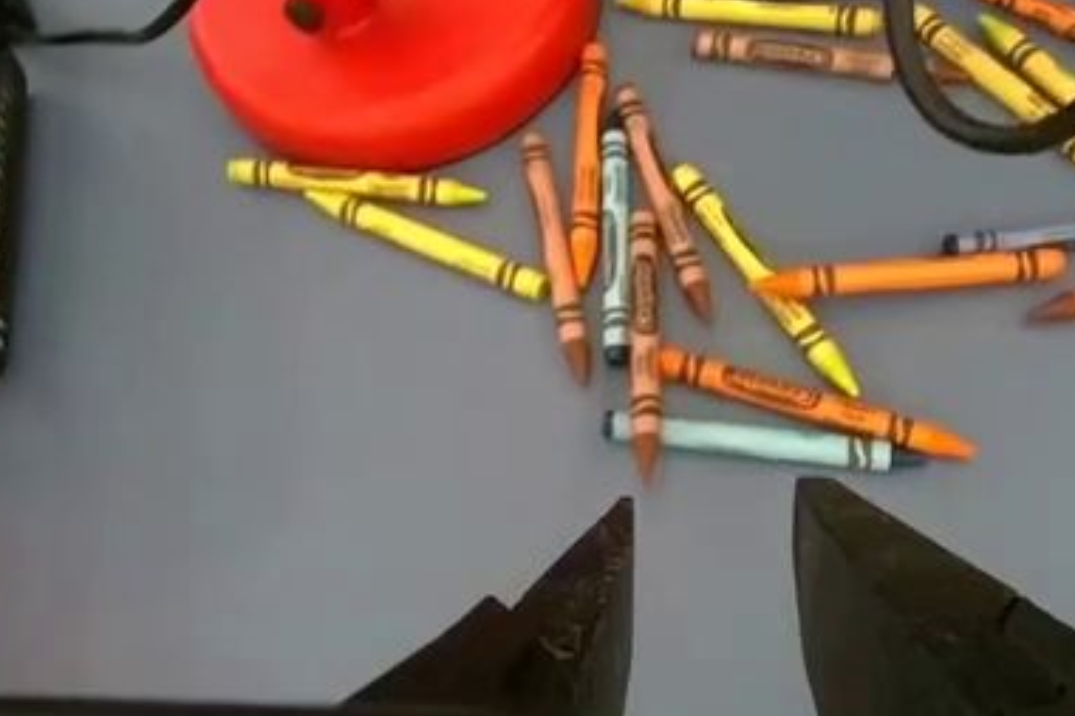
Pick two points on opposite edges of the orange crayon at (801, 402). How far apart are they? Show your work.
Actual span ~ 9.0 cm
Edge pixels: (659, 361), (974, 452)
Span in the image = sqrt((974 - 659)**2 + (452 - 361)**2) = 328 px
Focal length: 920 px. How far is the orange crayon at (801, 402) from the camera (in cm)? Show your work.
Distance = focal length * actual span / span in the image = 920 * 9.0 / 328 = 25.2 cm
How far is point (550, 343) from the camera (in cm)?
28.1
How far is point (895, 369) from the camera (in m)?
0.265
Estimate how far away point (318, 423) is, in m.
0.279
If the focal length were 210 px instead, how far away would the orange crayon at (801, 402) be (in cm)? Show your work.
Distance = focal length * actual span / span in the image = 210 * 9.0 / 328 = 5.8 cm
